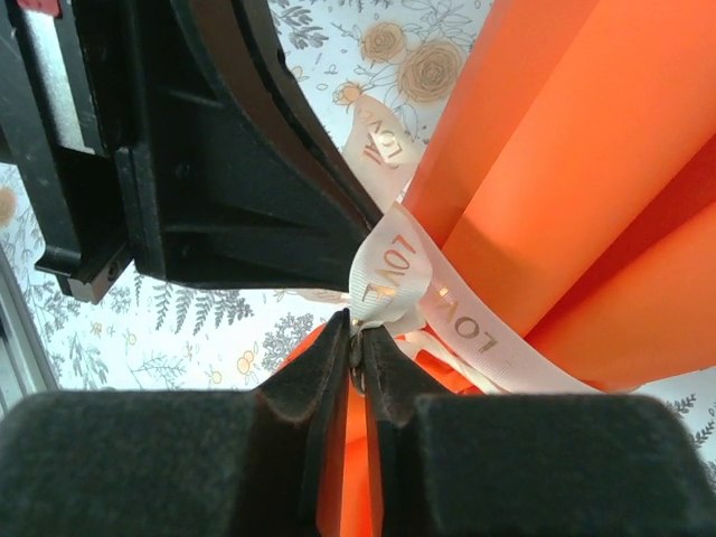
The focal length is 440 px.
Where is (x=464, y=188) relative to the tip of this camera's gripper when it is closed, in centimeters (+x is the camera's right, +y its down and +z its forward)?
(4.3, -5.0, 2.3)

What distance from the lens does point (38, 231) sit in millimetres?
408

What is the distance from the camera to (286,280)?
0.150 meters

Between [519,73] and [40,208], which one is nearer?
[40,208]

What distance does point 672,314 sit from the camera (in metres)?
0.150

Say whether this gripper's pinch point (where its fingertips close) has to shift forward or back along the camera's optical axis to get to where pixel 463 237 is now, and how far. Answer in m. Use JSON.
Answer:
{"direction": "forward", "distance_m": 0.019}

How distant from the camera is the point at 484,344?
0.543 feet

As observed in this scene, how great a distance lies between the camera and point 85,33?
0.269 feet

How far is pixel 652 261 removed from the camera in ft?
0.508

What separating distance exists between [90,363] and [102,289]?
286mm

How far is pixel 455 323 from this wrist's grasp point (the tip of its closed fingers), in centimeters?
4.1

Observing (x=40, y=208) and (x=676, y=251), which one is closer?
(x=40, y=208)

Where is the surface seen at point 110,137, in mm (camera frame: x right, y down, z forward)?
(-56, -29, 97)

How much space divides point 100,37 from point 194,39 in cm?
1.7

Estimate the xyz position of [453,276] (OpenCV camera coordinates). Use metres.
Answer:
(0.035, 0.004, 0.163)

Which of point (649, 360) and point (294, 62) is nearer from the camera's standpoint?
point (649, 360)

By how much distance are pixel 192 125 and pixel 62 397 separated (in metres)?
0.096

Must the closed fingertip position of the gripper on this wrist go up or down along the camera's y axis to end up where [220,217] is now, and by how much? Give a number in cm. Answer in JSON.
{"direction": "up", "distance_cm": 3.4}

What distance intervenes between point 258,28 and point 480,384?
145mm

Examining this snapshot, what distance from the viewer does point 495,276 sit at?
6.55 inches

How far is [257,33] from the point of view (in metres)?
0.114

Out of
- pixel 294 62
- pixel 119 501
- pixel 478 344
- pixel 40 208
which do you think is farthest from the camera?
pixel 294 62

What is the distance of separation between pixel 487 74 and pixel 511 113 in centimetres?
3.9

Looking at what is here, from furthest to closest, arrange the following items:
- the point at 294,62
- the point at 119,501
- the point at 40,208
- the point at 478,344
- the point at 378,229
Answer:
the point at 294,62 > the point at 478,344 > the point at 378,229 > the point at 40,208 > the point at 119,501

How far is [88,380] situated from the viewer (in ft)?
1.166

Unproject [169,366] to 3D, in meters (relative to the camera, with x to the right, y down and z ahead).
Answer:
(-0.141, 0.073, 0.323)

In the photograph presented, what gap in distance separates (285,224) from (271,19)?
58mm
